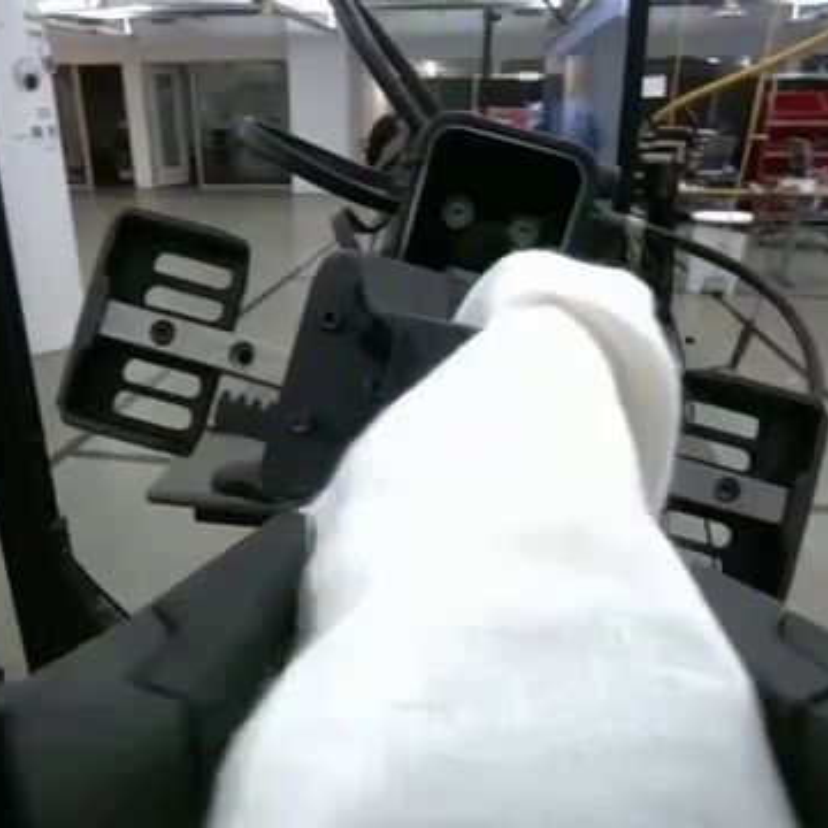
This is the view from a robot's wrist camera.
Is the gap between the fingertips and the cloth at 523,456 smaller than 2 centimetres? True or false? false
